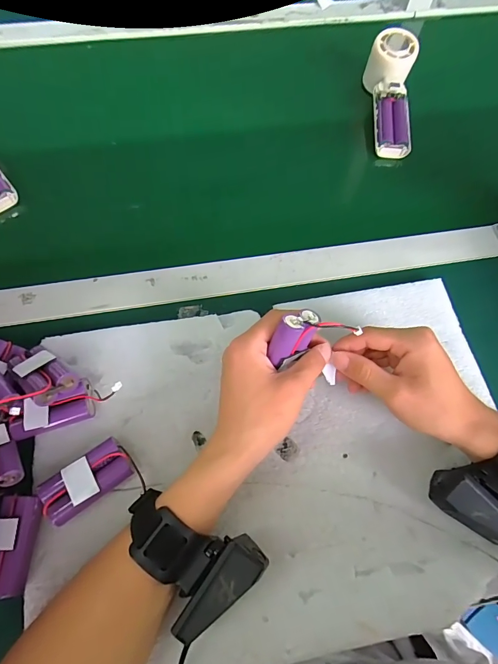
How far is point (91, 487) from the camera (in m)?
0.286
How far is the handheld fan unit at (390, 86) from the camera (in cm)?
48.4
